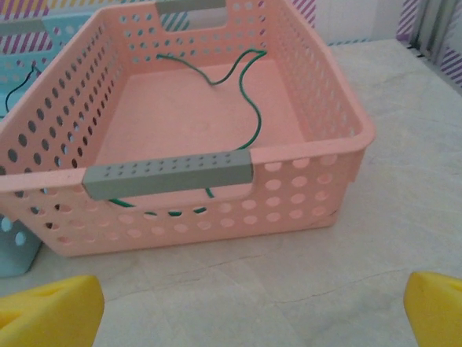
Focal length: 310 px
Is the blue basket at (20, 245) beyond where the jaws end up after a 200 millimetres advance along their pointing direction?
nope
Is the pink basket at (108, 108) leftward or rightward of the gripper? Reply in plain English.
That's left.
left or right of the gripper, the blue basket at (20, 245)? Reply in plain English.
Looks like left.
